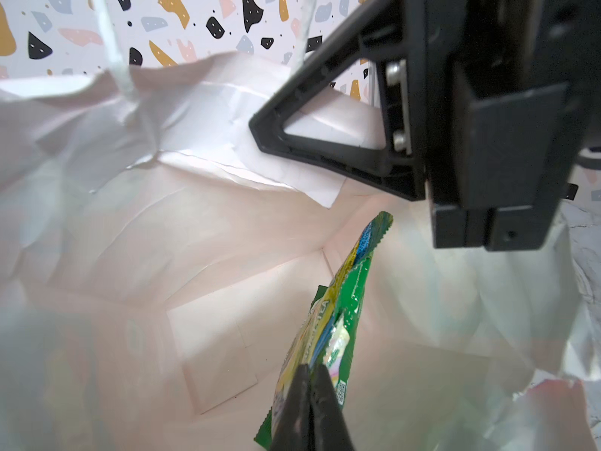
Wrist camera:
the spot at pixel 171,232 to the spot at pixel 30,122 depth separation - 101 millimetres.
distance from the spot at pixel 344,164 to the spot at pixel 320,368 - 76 millimetres.
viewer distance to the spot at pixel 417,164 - 84 millimetres.
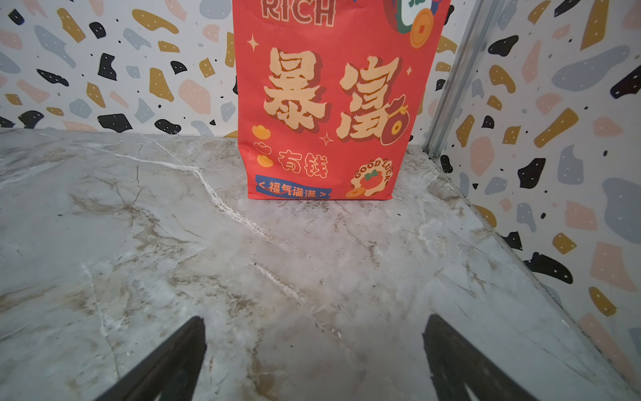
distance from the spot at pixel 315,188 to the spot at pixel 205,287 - 160 millimetres.
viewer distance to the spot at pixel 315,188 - 293 millimetres.
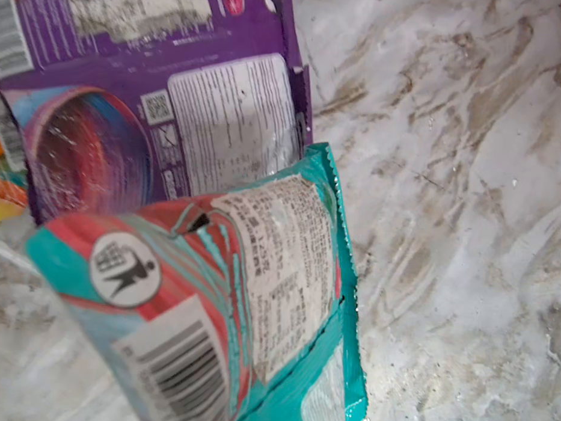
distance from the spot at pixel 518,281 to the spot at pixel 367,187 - 104 millimetres.
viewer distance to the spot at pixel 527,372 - 257 millimetres.
